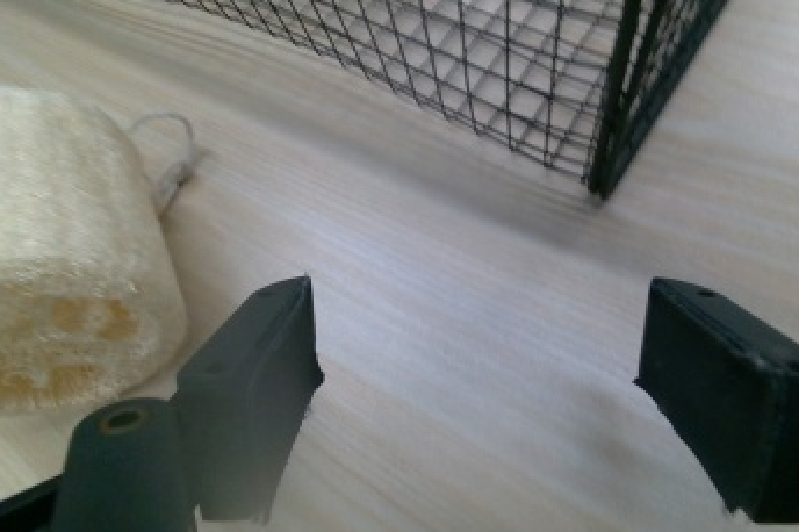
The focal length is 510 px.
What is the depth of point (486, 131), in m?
0.178
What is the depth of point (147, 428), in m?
0.061
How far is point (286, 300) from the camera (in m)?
0.089
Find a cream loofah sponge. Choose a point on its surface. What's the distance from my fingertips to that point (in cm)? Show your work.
Where the fingertips would meet: at (473, 307), depth ~ 11.2 cm
Cream loofah sponge: at (63, 307), depth ~ 11.9 cm
Forward = object depth - fingertip depth = 11.9 - 11.2 = 0.7 cm
Right of the fingertips ~ -9.7 cm
Down from the fingertips ~ 0.1 cm
Distance = sqrt(forward**2 + right**2 + down**2) = sqrt(0.7**2 + (-9.7)**2 + 0.1**2) = 9.7 cm
